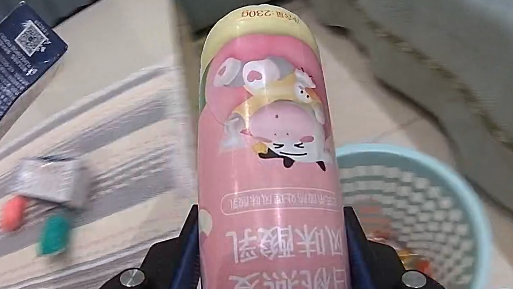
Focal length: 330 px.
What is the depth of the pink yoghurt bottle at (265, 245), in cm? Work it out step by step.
Physical size ~ 4.7 cm
Endpoints: (197, 250), (347, 241)
Apparent size = sqrt((347 - 197)**2 + (250 - 241)**2) = 150 px
Distance from the camera = focal length * physical size / apparent size = 330 * 4.7 / 150 = 10.3 cm
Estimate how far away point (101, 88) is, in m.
0.554
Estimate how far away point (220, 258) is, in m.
0.091
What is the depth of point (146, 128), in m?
0.431
